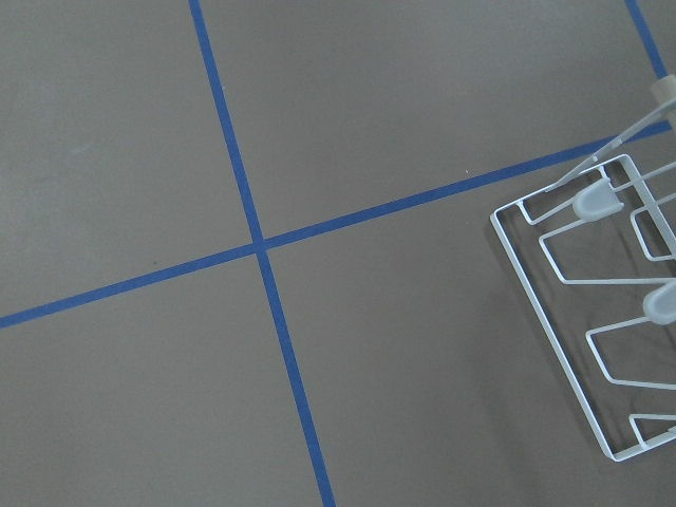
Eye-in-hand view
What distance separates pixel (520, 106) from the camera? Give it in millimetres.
454
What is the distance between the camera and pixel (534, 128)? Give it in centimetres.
45.1
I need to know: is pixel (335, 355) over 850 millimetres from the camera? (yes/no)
no
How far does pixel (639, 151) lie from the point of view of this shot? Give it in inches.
17.4
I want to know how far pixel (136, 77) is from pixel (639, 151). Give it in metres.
0.480
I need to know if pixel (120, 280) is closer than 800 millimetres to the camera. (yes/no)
yes
